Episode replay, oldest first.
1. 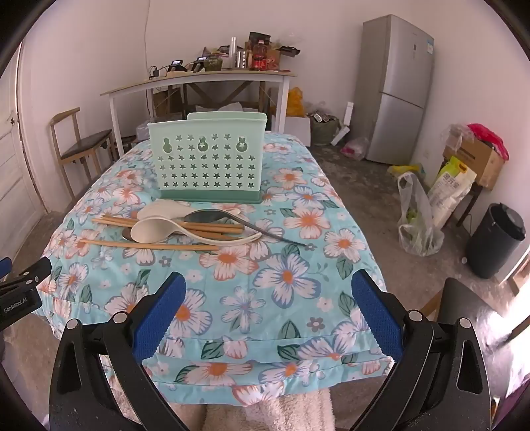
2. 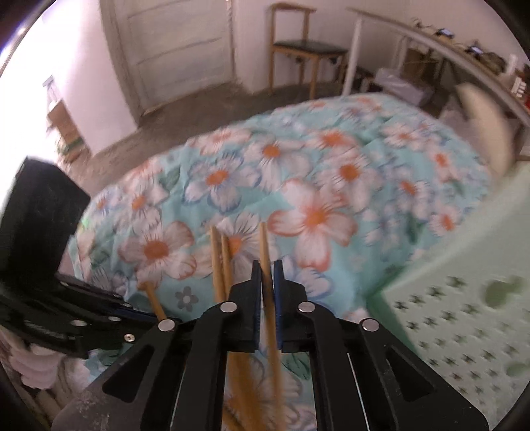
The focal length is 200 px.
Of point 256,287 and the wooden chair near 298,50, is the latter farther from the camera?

yes

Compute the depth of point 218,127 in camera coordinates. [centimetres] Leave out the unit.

103.0

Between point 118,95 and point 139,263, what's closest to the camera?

point 139,263

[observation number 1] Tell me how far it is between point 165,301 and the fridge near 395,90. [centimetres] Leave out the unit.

208.3

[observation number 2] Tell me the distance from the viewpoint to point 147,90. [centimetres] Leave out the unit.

105.4

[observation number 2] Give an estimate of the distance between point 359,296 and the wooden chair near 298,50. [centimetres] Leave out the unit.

120.6

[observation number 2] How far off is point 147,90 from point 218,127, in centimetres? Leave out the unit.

73.0

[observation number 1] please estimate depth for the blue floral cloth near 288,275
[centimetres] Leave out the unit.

22.6

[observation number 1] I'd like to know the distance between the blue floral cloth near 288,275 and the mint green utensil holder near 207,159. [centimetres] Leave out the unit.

20.3

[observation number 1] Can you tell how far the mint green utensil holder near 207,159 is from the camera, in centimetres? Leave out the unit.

28.9

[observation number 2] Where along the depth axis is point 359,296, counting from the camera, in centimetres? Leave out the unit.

12.5

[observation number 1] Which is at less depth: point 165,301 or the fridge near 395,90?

point 165,301

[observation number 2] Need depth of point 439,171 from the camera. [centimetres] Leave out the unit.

18.5

